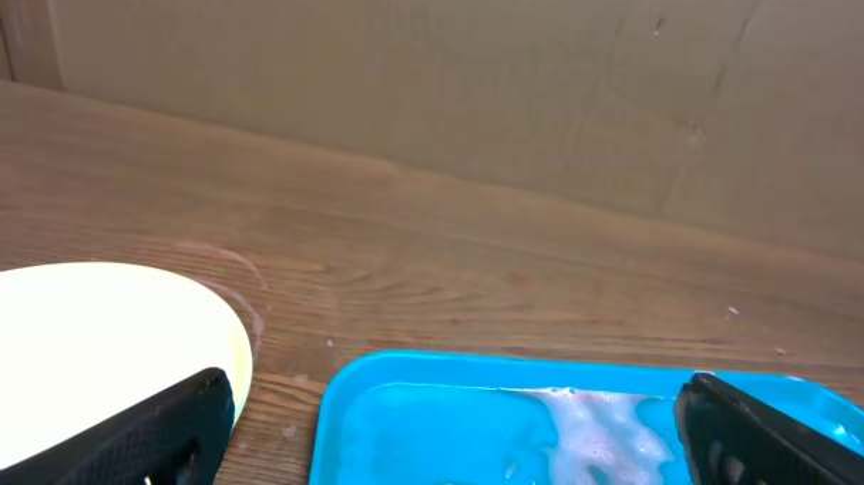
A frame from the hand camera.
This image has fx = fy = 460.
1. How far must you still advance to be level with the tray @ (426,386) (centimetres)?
15.6 centimetres
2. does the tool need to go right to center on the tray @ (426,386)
no
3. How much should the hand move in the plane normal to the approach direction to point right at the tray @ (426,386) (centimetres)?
2.0 centimetres to the left, then 15.3 centimetres down
